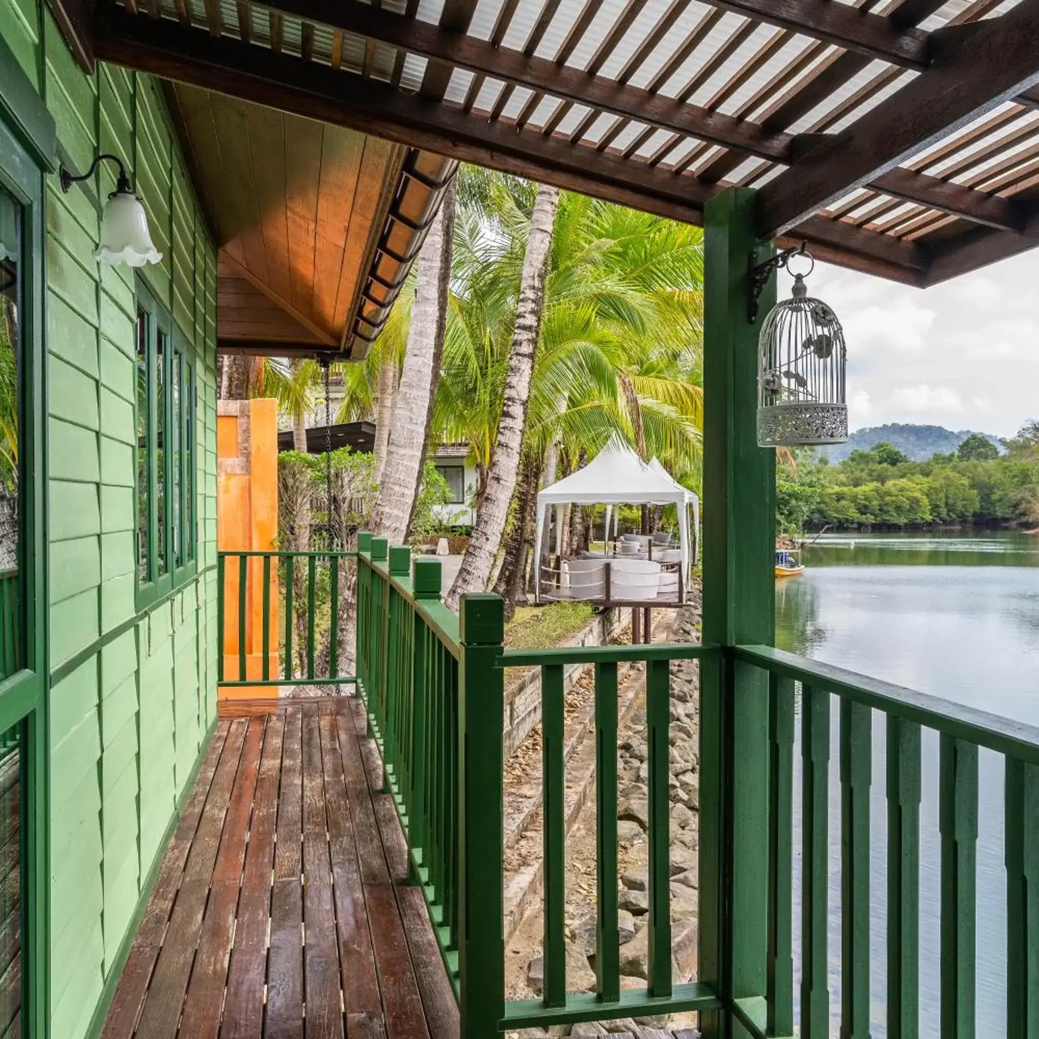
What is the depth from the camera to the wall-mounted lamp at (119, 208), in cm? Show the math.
Edges: (93, 158), (139, 267)
Real size across the view: about 30.4 cm
Apparent size = sqrt((139 - 93)^2 + (267 - 158)^2) = 118 px
Focal length: about 910 px
Depth = focal length * real size / apparent size = 910 * 30.4 / 118 = 234.4 cm
